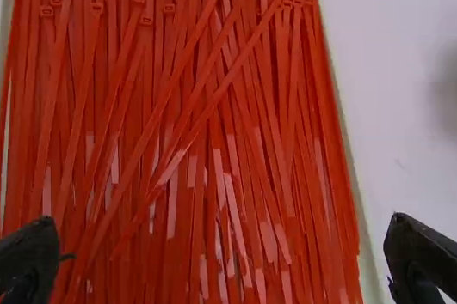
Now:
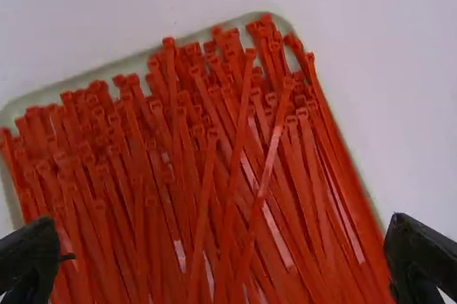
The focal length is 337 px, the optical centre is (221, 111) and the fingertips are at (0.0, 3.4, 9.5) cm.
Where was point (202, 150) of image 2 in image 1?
out of view
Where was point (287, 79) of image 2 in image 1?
out of view
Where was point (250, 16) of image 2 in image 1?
out of view
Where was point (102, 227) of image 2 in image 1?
[93, 27]
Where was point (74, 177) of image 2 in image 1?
out of view
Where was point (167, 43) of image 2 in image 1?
out of view
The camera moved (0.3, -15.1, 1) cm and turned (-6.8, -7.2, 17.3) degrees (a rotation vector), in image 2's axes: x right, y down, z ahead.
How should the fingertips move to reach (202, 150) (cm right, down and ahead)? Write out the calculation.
In image 1: out of view, so can't triangulate
Depth ≈ 25.4 cm
Right of the camera = (x - centre x) · depth / focal length = (202 - 221) · 25.4 / 337 = -1.4 cm
Down from the camera = (y - centre y) · depth / focal length = (150 - 111) · 25.4 / 337 = 2.9 cm
Offset = (right, down, depth) - fingertips = (-1.4, 2.9, 25.4) - (0.0, 3.4, 9.5) = (-1.4, -0.5, 15.9) cm
Between the fingers? no
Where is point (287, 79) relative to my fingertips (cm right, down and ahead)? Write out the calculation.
In image 1: out of view, so can't triangulate
Depth ≈ 26.8 cm
Right of the camera = (x - centre x) · depth / focal length = (287 - 221) · 26.8 / 337 = 5.2 cm
Down from the camera = (y - centre y) · depth / focal length = (79 - 111) · 26.8 / 337 = -2.5 cm
Offset = (right, down, depth) - fingertips = (5.2, -2.5, 26.8) - (0.0, 3.4, 9.5) = (5.2, -5.9, 17.3) cm
Between the fingers? no
